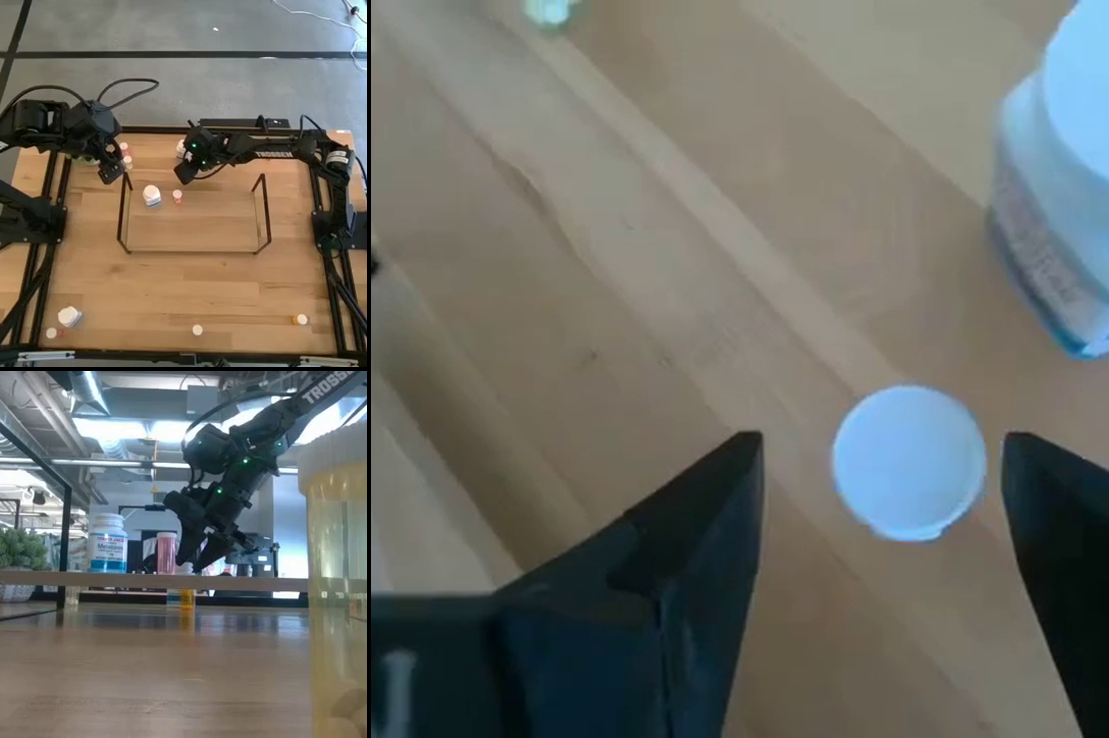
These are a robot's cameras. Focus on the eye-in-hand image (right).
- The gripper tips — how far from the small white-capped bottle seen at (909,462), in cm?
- roughly 0.7 cm
